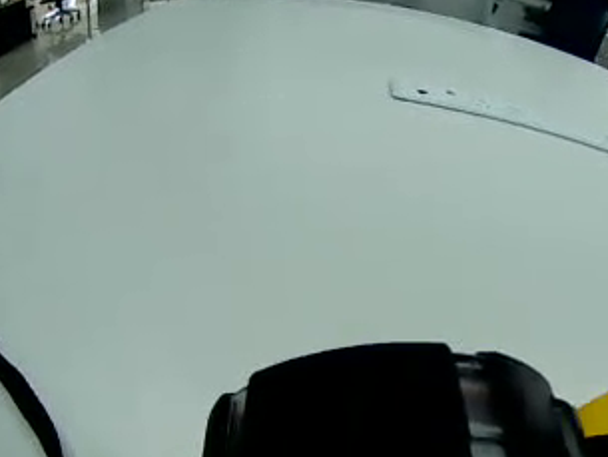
Prompt: Out of the spot at <563, 72> and the spot at <451, 294>, which one is the farther away?
Response: The spot at <563, 72>.

Prompt: If you measured straight from the spot at <551, 12> to the spot at <341, 84> with a ruler, what would you get? Round it.
Response: 248 cm.

Prompt: Distance of the spot at <347, 28> from the lens? Round it.
Response: 58 cm.

Prompt: Estimate the camera's range to the spot at <305, 156>. Round it.
Response: 27 cm.

Prompt: How far does the camera sit from the spot at <341, 84>? Round it.
Response: 38 cm.

Prompt: Tell me how far it is between the spot at <451, 294> and the spot at <305, 156>. Round it.
Response: 14 cm.

Prompt: Figure out whether the spot at <551, 12> or the spot at <256, 134> is nearer the camera.
Response: The spot at <256, 134>.

